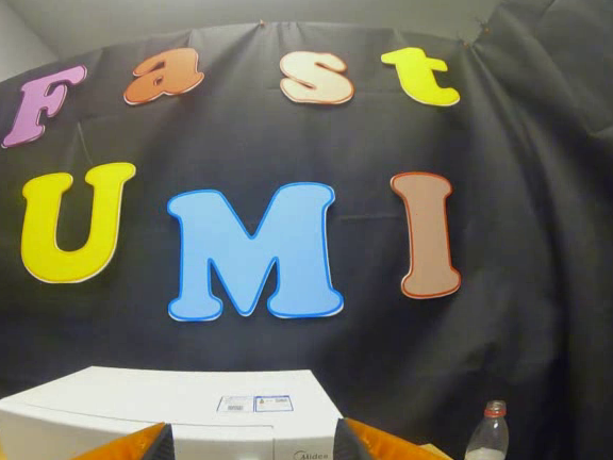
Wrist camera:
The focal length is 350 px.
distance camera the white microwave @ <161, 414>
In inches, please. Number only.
10.9
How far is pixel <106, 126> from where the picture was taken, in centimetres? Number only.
74.8
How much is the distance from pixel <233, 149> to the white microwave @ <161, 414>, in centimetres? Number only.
62.0
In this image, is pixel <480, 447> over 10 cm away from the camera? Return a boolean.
True
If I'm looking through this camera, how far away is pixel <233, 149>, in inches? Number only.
29.1
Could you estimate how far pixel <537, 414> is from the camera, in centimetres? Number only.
53.8
